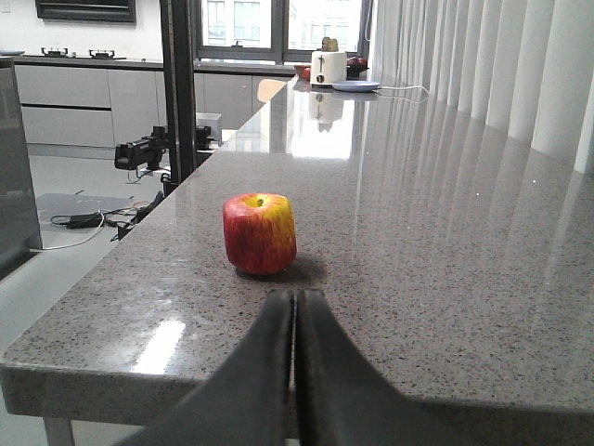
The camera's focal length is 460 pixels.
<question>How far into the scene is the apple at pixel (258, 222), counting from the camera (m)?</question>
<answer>0.387 metres</answer>
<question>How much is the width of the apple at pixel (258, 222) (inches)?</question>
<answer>2.4 inches</answer>
